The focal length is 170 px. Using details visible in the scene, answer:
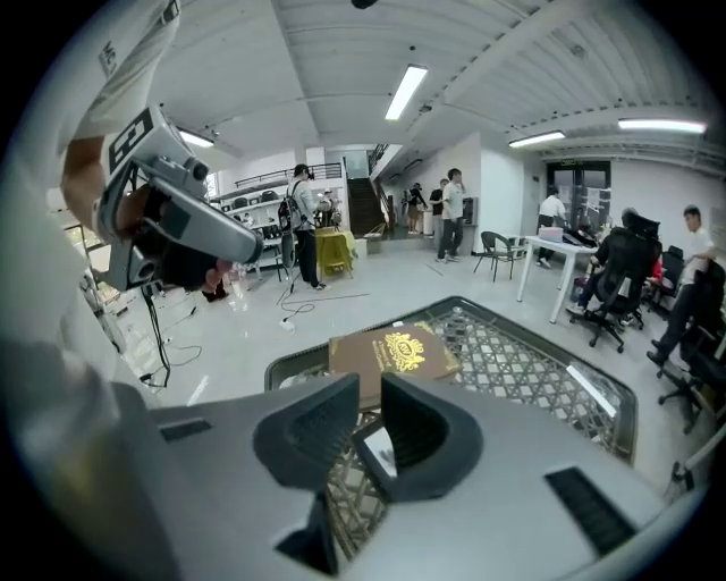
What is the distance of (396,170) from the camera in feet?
18.33

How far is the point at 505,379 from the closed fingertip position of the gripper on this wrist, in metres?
0.35

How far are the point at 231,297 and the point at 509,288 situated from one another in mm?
4115

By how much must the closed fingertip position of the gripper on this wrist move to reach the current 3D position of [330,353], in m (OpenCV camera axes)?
(-0.067, 0.070, 0.198)

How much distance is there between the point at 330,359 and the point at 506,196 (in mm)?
4611

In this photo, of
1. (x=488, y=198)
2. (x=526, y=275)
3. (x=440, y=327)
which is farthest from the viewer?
(x=488, y=198)

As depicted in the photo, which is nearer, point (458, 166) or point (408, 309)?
point (408, 309)

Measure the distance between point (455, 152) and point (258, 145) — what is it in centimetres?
449.4

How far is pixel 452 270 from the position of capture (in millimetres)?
2675

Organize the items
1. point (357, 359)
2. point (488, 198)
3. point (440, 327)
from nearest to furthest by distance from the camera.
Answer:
point (357, 359) < point (440, 327) < point (488, 198)

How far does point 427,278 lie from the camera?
96.20 inches

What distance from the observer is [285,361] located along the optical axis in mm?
342

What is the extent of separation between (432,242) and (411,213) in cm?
114.6

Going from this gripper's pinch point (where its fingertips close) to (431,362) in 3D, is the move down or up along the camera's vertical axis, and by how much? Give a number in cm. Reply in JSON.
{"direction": "down", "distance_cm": 7.4}

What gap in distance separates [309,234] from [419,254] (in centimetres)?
253.1

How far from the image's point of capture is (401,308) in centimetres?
176.6

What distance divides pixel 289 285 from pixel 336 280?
75.1 centimetres

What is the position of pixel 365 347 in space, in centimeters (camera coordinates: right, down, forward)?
(-0.8, 11.4, 31.5)

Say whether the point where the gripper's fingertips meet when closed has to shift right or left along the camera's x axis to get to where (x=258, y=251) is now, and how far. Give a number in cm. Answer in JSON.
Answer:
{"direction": "left", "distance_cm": 7.7}

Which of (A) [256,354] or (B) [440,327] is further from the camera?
(A) [256,354]

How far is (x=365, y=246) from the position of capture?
3703 mm

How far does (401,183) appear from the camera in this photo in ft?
19.76

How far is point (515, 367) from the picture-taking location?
11.12 inches

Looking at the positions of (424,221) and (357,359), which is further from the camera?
(424,221)

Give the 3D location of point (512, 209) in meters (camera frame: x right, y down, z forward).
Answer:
(3.279, -1.817, 3.040)

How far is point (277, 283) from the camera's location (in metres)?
2.72

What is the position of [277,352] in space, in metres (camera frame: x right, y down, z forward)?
(-0.769, 0.535, 1.264)
